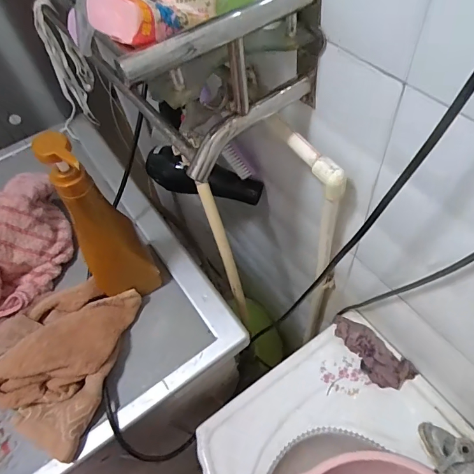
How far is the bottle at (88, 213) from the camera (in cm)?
47.1
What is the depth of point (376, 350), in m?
0.614
